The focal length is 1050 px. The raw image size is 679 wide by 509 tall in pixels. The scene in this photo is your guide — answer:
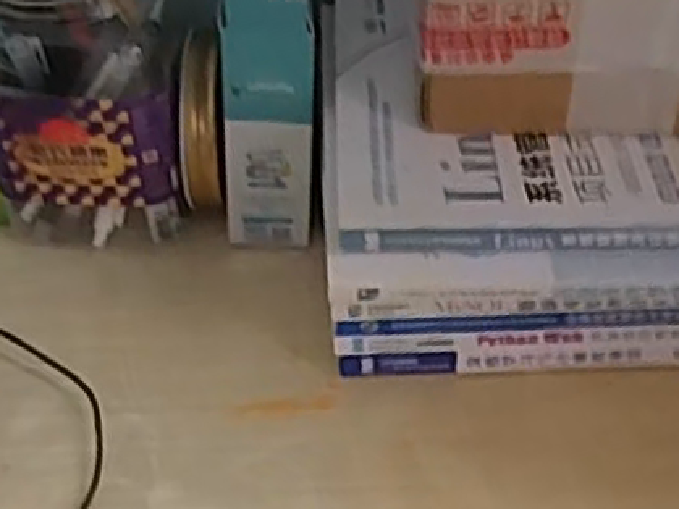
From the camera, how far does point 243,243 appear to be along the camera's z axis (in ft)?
1.73

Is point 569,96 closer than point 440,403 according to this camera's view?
Yes

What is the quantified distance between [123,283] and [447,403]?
0.548 feet

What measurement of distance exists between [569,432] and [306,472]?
11.5 cm

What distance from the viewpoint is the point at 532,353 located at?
18.43 inches

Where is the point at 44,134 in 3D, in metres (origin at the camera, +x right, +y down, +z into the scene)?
(-0.136, -0.055, 0.477)

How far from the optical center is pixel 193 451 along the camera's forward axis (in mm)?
448

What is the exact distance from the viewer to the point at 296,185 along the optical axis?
0.49 m

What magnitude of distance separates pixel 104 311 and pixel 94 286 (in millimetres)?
18

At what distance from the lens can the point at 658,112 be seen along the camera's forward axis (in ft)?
1.40

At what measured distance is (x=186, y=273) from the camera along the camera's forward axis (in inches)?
20.36

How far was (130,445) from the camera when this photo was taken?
1.468ft

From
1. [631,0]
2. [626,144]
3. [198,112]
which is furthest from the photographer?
[198,112]

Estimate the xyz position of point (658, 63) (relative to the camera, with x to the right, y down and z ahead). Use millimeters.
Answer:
(120, -72, 410)

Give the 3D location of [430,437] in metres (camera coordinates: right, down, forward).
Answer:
(0.038, 0.077, 0.454)

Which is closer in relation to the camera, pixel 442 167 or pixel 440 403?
pixel 442 167

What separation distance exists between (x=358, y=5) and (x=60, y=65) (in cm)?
14.3

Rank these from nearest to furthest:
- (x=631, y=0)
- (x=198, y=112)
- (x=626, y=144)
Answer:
(x=631, y=0), (x=626, y=144), (x=198, y=112)

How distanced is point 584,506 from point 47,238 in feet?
0.94

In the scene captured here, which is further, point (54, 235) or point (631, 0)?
point (54, 235)

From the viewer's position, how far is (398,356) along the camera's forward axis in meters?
0.47

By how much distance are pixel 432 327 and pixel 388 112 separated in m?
0.09

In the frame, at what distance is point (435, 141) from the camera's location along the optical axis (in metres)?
0.43
